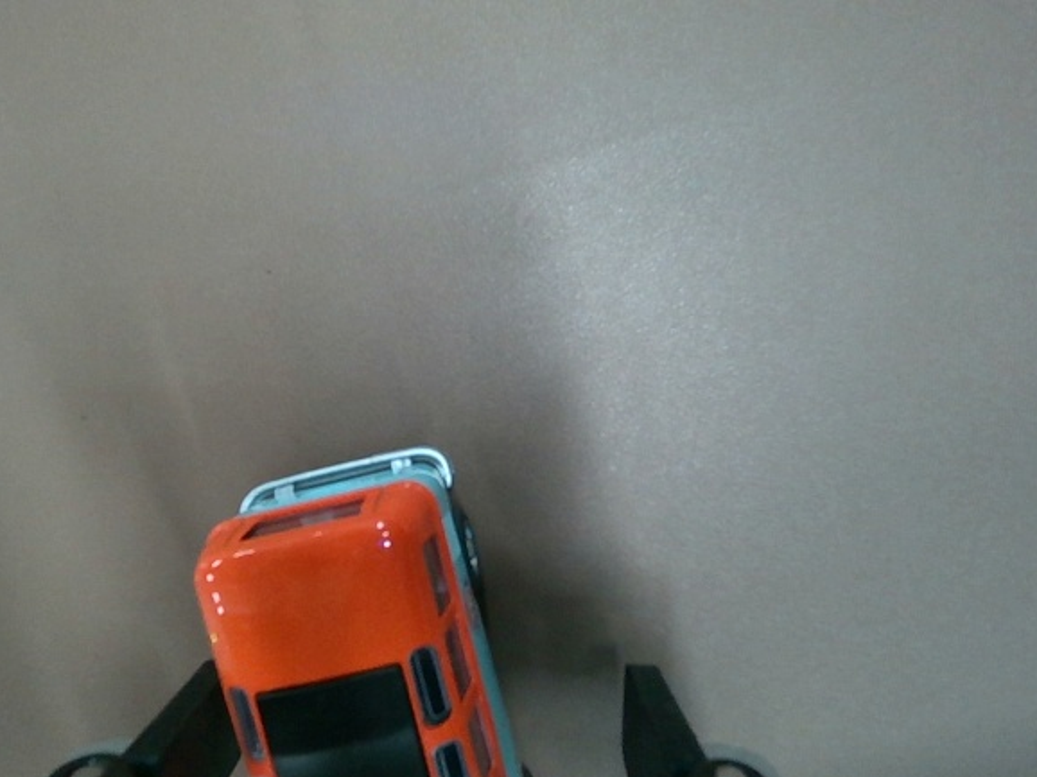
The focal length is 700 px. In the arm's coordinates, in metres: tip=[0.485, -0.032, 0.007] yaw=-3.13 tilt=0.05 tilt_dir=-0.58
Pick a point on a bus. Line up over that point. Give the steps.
Bus: at (339, 587)
Where the gripper would land: (439, 686)
Error right in the image ≈ -0.012 m
Error up in the image ≈ 0.038 m
Image right, in the arm's axes = (cos(yaw), sin(yaw)) = (cos(-3.13), sin(-3.13)) = (-1.000, -0.012)
Image up, in the arm's axes = (-sin(yaw), cos(yaw)) = (0.012, -1.000)
Move = error right * image right + error up * image up = -0.012 * (-1.000, -0.012) + 0.038 * (0.012, -1.000) = (0.012, -0.038) m
Target = tip + move = (0.485, -0.032) + (0.012, -0.038) = (0.497, -0.070) m
Length of the move = sqrt(0.012^2 + (-0.038)^2) = 0.040 m
Lined up already (within 0.02 m)? 0.040 >= 0.02, so no
